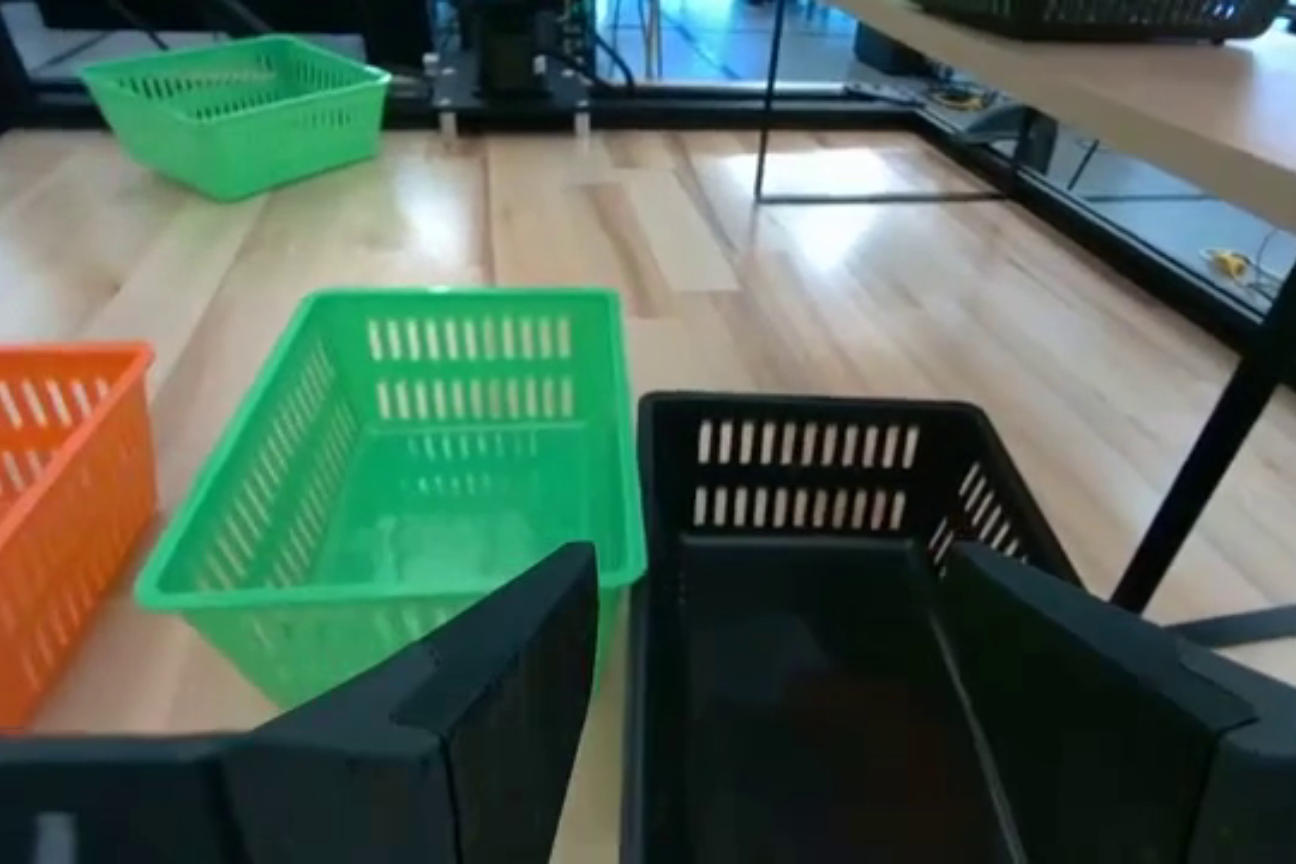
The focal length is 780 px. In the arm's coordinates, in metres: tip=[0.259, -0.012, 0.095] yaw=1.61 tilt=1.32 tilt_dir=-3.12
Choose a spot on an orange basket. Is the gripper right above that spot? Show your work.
Orange basket: pixel (34, 598)
Going straight down, the gripper lands: below the image
Offset right in the image ≈ -0.177 m
Offset up in the image ≈ 0.055 m
Image right, in the arm's axes = (cos(yaw), sin(yaw)) = (cos(1.61), sin(1.61)) = (-0.039, 0.999)
Image up, in the arm's axes = (-sin(yaw), cos(yaw)) = (-0.999, -0.039)
Move = offset right × image right + offset up × image up = -0.177 × (-0.039, 0.999) + 0.055 × (-0.999, -0.039) = (-0.048, -0.179) m
Goal = tip + move = (0.259, -0.012) + (-0.048, -0.179) = (0.211, -0.191) m
Distance to move = √((-0.048)² + (-0.179)²) = 0.185 m
Lined up (within 0.02 m)? 0.185 ≥ 0.02, so no
